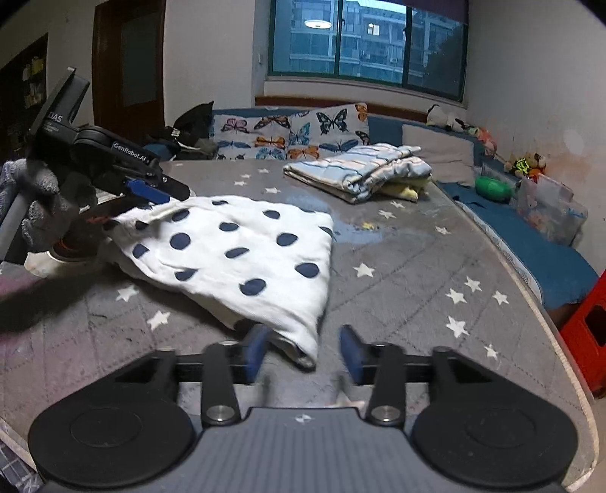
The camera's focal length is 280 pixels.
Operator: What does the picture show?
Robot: A robot gripper holds a white cloth with dark spots over a grey, star-patterned surface, with a folded cloth, cushions and a window behind.
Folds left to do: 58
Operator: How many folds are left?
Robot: 58 folds
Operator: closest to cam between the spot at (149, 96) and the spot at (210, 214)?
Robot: The spot at (210, 214)
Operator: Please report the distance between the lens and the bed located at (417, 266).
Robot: 30.5 centimeters
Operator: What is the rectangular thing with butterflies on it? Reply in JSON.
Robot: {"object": "cushion"}
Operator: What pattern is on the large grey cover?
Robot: White stars
